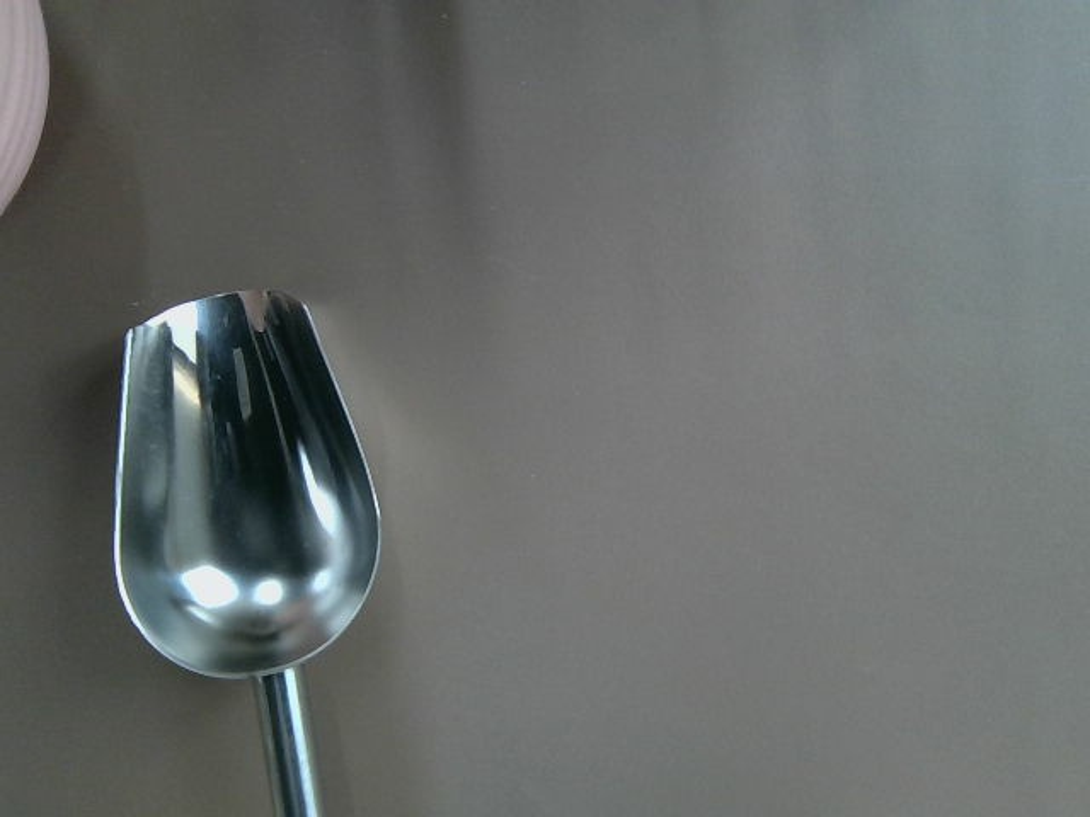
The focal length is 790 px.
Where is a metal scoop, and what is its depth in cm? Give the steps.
Pixel: (247, 518)
Edge pixels: (114, 549), (376, 556)
Apparent size = sqrt((376 - 114)^2 + (556 - 549)^2) = 262 px
Actual size: about 9.6 cm
Distance = focal length * actual size / apparent size = 790 * 9.6 / 262 = 28.9 cm
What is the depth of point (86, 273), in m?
0.318
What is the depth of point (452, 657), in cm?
33.7
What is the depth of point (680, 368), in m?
0.337
